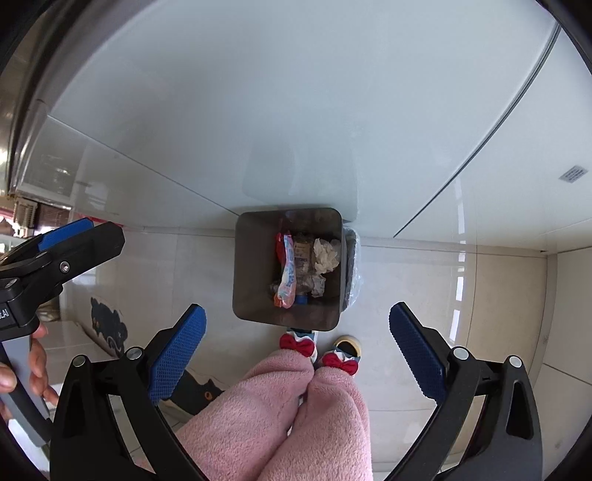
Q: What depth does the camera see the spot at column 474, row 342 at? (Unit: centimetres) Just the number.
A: 56.6
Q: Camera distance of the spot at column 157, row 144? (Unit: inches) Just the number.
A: 7.3
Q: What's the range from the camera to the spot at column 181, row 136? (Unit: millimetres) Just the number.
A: 173
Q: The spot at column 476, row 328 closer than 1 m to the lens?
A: Yes
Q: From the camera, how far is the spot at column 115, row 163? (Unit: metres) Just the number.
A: 0.219
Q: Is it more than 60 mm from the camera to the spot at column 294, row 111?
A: Yes
